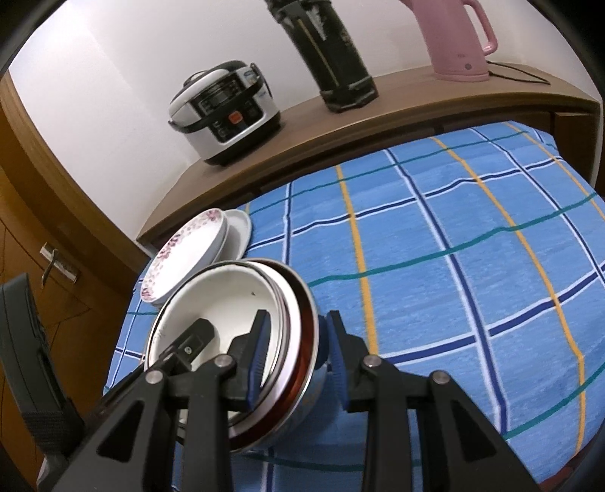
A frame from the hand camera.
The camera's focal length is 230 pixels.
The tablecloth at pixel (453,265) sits 0.157 metres from the camera.
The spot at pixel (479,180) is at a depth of 0.187 metres.
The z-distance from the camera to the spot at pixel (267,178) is 0.392 metres.
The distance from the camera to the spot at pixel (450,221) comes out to 0.180 metres.
